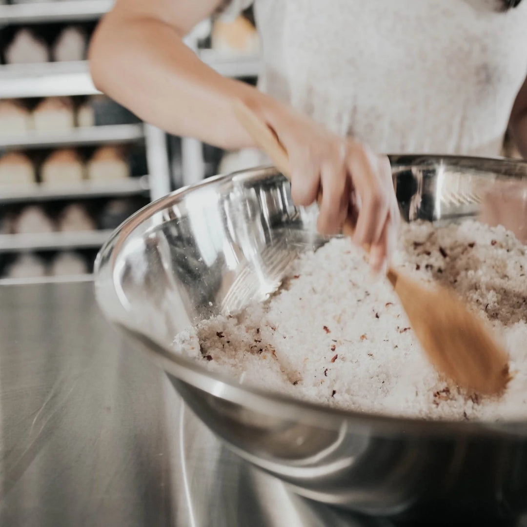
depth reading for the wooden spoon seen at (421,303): 0.654 m
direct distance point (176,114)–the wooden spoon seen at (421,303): 0.280 m
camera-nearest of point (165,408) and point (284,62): Point (165,408)
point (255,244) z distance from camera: 0.740 m
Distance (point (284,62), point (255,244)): 0.250 m
